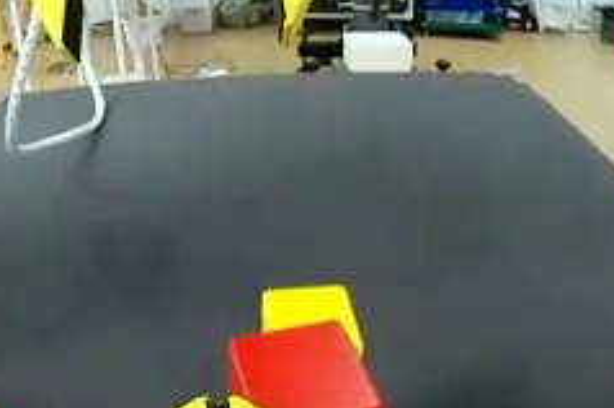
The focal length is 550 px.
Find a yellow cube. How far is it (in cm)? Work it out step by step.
Position in the image: (305, 303)
Edges: (265, 299), (358, 321)
Size in pixels = √((358 − 265)² + (321 − 299)²) = 96 px
Real size ≈ 3.2 cm
Depth = focal length × real size ÷ size in pixels = 550 × 3.2 ÷ 96 = 18.3 cm
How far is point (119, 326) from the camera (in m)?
0.301
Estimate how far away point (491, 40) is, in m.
3.567
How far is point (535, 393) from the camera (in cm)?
23.5
